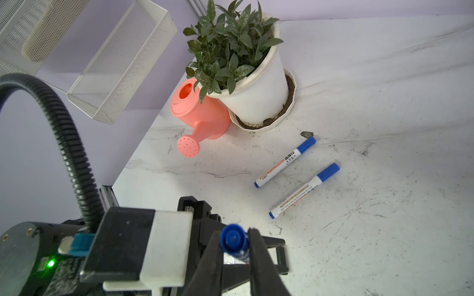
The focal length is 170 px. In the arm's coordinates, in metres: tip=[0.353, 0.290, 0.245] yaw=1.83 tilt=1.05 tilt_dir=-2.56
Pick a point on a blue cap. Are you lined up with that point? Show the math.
Blue cap: at (233, 240)
Going straight down, the gripper lands at: (301, 242)
Gap right in the image ≈ 0.009 m (measured in the arm's xy plane; from this camera angle, the point appears left of the landing spot)
Gap up in the image ≈ 0.000 m
Image right, in the arm's axes = (cos(yaw), sin(yaw)) = (cos(1.83), sin(1.83)) = (-0.256, 0.967)
Image up, in the arm's axes = (-sin(yaw), cos(yaw)) = (-0.967, -0.256)
Move = gap right × image right + gap up × image up = 0.009 × (-0.256, 0.967) + 0.000 × (-0.967, -0.256) = (-0.002, 0.009) m
New position = tip + move = (0.353, 0.290) + (-0.002, 0.009) = (0.351, 0.299) m
Distance to move = √((-0.002)² + 0.009²) = 0.009 m
Lined up (within 0.02 m)? 0.009 < 0.02, so yes
